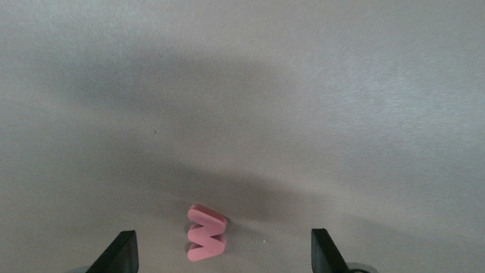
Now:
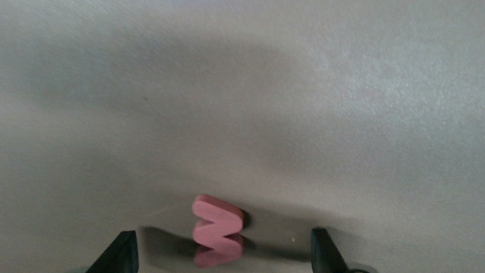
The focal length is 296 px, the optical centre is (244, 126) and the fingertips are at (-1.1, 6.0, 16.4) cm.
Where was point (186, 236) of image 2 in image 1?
[180, 237]
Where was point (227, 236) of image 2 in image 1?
[214, 239]
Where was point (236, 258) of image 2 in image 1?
[223, 262]
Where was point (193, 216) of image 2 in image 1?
[188, 220]
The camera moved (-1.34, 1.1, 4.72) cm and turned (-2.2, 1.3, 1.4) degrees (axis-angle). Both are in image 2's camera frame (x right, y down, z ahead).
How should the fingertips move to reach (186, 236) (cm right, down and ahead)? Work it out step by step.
Match in image 1: (180, 237)
Lens distortion: small, but the point shifts too little to triangulate reliably
Estimated depth: about 15.0 cm
Right of the camera = (x - centre x) * depth / focal length = (186 - 244) * 15.0 / 296 = -2.9 cm
Down from the camera = (y - centre y) * depth / focal length = (236 - 126) * 15.0 / 296 = 5.6 cm
From the fingertips = (right, down, depth) - fingertips = (-2.9, 5.6, 15.0) - (-1.1, 6.0, 16.4) = (-1.8, -0.4, -1.4) cm
Between the fingers? yes
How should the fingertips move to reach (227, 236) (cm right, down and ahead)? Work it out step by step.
Match in image 1: (214, 239)
Lens distortion: small
Corrected for the turn = (214, 239) rotated by (2.2, -1.3, -1.4) degrees = (210, 227)
Disparity in x = 210 - 227 = -17 px
Pixels from centre = 210 - 244 = -34 px
Depth = (focal length * move right - pixels from centre * move ahead) / disparity = (296 * (-1.34) - (-34) * 4.72) / (-17) = (-396.64 - (-160.48)) / (-17) = -236.16 / (-17) = 13.9 cm
Right of the camera = (x - centre x) * depth / focal length = (227 - 244) * 13.9 / 296 = -0.8 cm
Down from the camera = (y - centre y) * depth / focal length = (236 - 126) * 13.9 / 296 = 5.2 cm
From the fingertips = (right, down, depth) - fingertips = (-0.8, 5.2, 13.9) - (-1.1, 6.0, 16.4) = (0.3, -0.8, -2.5) cm
Between the fingers? maybe
